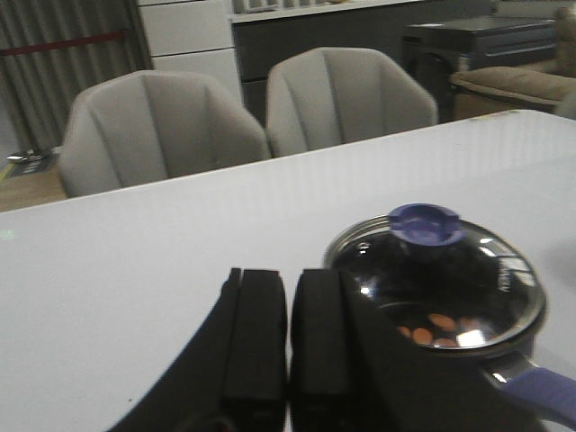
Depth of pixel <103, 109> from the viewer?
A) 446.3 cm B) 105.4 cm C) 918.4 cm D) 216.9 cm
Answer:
B) 105.4 cm
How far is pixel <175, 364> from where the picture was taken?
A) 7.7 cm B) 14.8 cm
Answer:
A) 7.7 cm
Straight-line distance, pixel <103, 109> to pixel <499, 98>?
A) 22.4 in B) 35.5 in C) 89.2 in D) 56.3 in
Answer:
D) 56.3 in
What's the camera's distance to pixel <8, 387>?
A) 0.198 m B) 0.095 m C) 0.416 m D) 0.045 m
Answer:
C) 0.416 m
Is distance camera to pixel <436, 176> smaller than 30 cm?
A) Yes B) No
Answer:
B) No
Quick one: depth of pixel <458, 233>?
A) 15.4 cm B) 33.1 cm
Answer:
B) 33.1 cm
